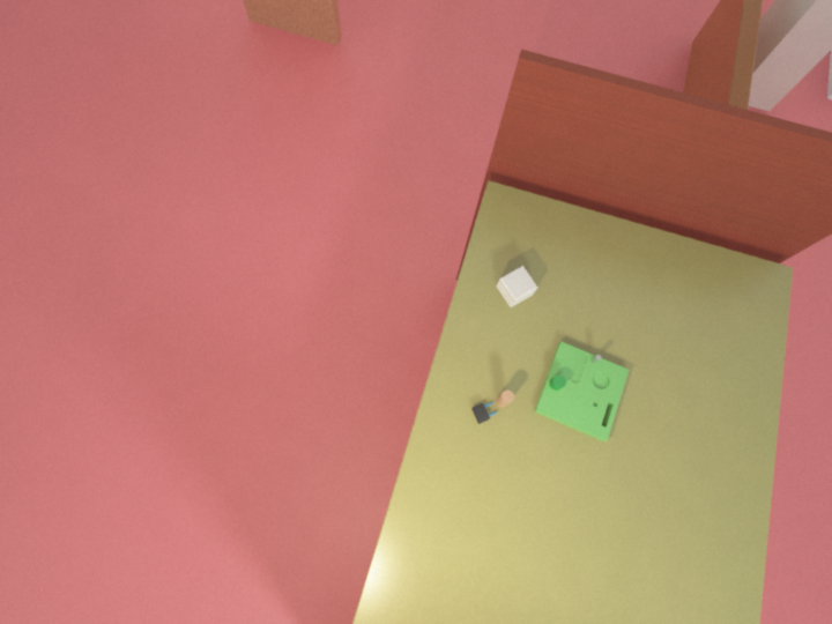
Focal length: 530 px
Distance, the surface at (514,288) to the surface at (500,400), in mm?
226

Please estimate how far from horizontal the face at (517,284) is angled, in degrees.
0

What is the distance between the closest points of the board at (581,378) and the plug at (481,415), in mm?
74

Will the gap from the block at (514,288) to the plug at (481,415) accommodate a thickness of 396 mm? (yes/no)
no

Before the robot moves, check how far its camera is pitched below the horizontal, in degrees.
72

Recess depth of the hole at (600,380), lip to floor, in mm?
7

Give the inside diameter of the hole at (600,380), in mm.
34

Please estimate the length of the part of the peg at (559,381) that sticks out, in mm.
26

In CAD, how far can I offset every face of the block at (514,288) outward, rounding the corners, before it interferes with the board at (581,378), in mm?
112

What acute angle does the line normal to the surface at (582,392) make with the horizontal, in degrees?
90

